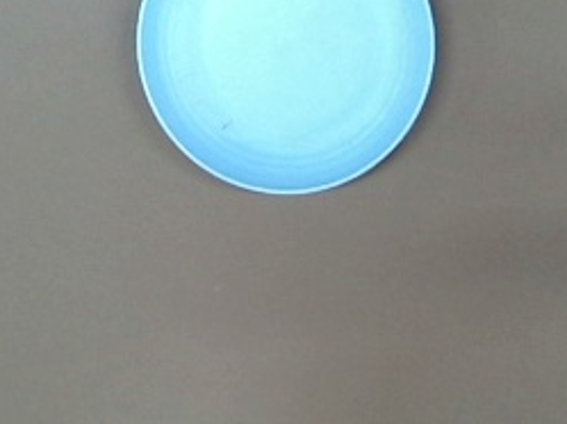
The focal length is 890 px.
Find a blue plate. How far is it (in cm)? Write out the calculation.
Pixel: (288, 44)
Edge pixels: (137, 43), (433, 43)
Apparent size = 433 - 137 = 296 px
Physical size ~ 19.7 cm
Distance from the camera = focal length * physical size / apparent size = 890 * 19.7 / 296 = 59.2 cm
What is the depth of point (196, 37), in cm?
60.1
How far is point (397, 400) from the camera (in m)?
0.660
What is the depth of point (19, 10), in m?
0.608
